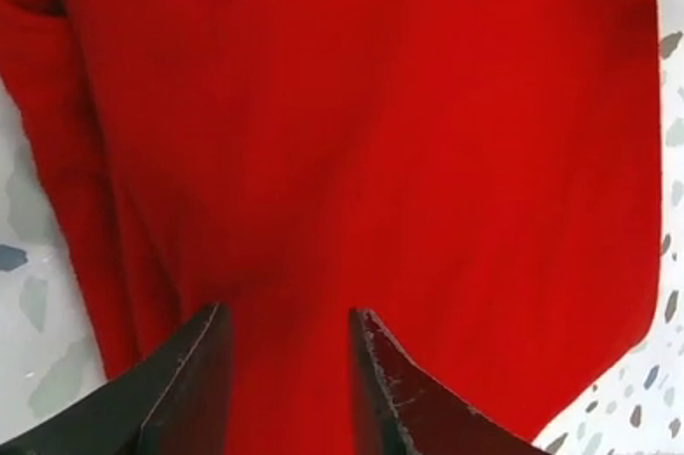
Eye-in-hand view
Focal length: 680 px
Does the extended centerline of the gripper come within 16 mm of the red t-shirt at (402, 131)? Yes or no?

No.

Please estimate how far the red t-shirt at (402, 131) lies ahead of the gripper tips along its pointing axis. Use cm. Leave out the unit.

5.7

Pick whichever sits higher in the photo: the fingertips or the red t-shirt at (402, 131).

The red t-shirt at (402, 131).

